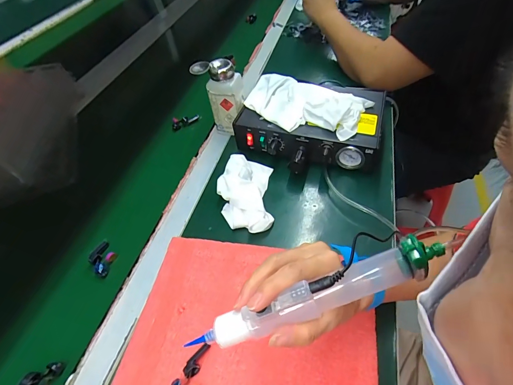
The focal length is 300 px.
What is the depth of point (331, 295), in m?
0.211
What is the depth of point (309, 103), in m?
0.491
